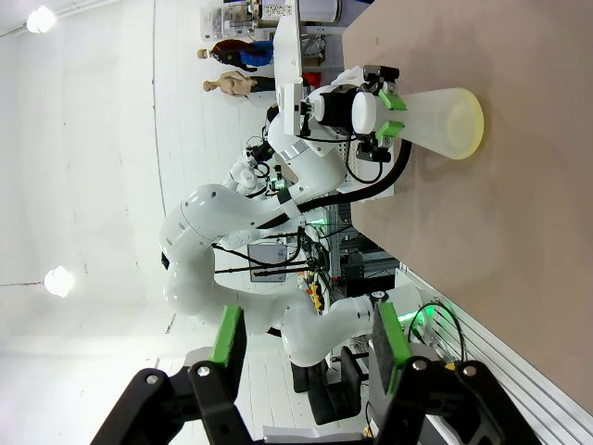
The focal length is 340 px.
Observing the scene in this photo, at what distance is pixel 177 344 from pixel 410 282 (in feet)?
13.063

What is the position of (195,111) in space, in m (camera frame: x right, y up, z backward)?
(-1.501, 1.717, -4.593)

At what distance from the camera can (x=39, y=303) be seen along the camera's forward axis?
426.7 cm

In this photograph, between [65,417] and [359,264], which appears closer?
[359,264]

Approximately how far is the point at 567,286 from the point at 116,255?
534.0 cm

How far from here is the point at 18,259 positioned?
4002 millimetres

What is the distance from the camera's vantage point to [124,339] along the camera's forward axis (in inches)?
159.05

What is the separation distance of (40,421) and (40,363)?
3.547ft

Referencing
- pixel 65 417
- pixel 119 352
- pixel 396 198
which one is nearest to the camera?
pixel 396 198

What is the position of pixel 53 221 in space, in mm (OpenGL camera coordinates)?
(-3730, 108, -4160)

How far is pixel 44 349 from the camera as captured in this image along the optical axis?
11.342ft

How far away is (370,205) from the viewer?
85.6 cm

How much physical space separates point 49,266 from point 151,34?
12.799 ft

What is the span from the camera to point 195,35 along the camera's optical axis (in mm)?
4305

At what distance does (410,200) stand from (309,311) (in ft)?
1.299

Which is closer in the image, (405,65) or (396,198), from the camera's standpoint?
(405,65)

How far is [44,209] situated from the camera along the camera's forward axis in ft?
13.342

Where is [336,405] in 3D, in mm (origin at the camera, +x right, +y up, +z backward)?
(288, -1305, -2221)

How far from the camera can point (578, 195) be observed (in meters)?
0.251

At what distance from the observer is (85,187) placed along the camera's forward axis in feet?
13.951

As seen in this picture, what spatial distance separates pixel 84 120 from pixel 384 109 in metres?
5.076

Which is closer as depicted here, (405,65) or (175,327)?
(405,65)

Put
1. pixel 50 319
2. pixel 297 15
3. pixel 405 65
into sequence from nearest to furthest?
1. pixel 405 65
2. pixel 297 15
3. pixel 50 319
